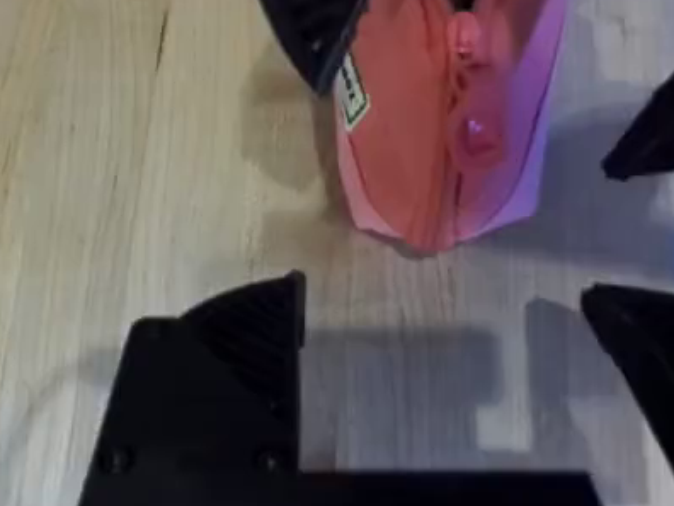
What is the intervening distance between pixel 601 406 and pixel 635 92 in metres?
0.140

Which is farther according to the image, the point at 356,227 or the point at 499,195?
the point at 356,227

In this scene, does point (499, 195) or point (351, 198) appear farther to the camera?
point (351, 198)

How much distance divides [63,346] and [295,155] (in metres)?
0.126

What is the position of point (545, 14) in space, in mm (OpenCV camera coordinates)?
(71, -81, 216)

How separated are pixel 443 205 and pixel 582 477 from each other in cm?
11.8

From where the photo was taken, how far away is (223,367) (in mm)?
145

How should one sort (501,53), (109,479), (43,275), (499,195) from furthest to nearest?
(43,275), (499,195), (501,53), (109,479)

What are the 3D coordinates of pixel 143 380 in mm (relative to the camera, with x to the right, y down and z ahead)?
(-44, 29, 140)

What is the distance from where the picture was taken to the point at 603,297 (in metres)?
0.193

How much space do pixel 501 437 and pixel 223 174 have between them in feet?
0.517

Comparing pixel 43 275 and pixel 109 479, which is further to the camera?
pixel 43 275

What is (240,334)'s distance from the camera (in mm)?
164

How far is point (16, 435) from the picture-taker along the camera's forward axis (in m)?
0.239

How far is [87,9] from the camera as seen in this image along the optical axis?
0.935ft

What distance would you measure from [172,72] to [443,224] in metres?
0.145

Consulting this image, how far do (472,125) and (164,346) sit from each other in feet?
0.360

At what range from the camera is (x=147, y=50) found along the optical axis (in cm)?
28.1

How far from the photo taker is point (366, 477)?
11.0 centimetres

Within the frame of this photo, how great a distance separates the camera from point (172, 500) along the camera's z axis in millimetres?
115

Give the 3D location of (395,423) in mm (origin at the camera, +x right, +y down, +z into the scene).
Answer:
(23, 68, 247)

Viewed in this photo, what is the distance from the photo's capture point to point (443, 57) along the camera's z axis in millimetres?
186

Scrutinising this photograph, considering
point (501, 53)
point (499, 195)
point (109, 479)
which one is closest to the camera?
point (109, 479)
